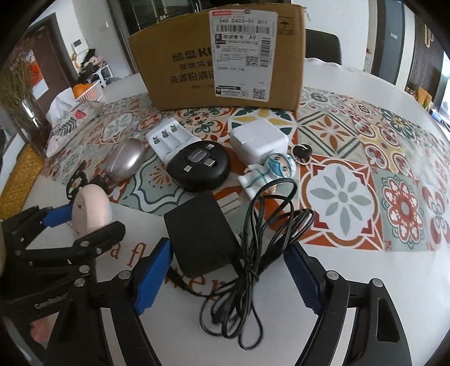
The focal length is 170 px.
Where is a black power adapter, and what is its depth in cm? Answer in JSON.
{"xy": [205, 244], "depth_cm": 10.5}
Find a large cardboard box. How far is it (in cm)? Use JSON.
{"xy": [174, 52], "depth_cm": 16.5}
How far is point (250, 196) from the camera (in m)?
0.14
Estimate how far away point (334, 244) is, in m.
0.12
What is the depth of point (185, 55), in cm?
16.8
